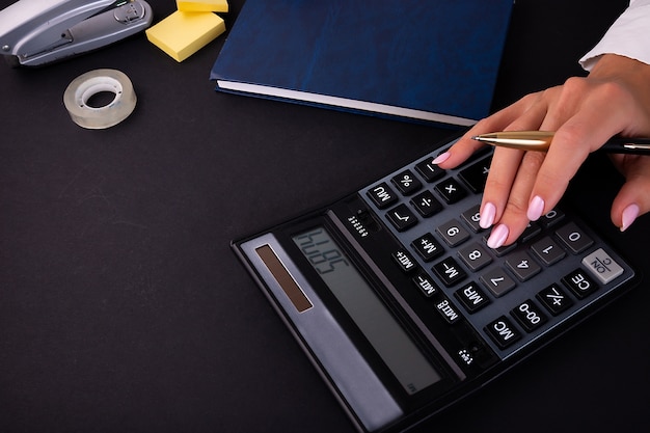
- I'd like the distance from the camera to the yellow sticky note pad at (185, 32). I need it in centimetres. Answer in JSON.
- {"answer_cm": 65.6}
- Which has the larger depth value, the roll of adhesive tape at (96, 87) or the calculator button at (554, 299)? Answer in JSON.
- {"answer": "roll of adhesive tape"}
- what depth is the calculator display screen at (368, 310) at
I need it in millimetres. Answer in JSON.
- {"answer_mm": 534}
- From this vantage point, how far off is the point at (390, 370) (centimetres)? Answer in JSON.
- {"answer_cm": 51.4}
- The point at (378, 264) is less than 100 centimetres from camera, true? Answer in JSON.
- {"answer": true}
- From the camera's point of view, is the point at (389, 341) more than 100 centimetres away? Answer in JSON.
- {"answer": false}
